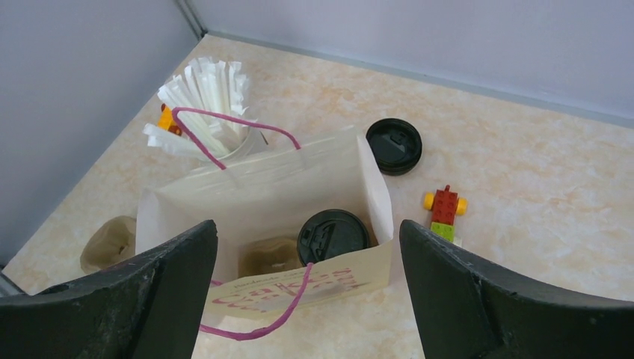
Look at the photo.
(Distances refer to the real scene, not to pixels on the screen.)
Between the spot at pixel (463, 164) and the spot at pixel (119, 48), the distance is 785mm.
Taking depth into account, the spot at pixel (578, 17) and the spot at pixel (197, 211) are 585mm apart.
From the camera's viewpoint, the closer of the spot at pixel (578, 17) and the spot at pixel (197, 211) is the spot at pixel (197, 211).
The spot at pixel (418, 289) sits 123mm from the camera.
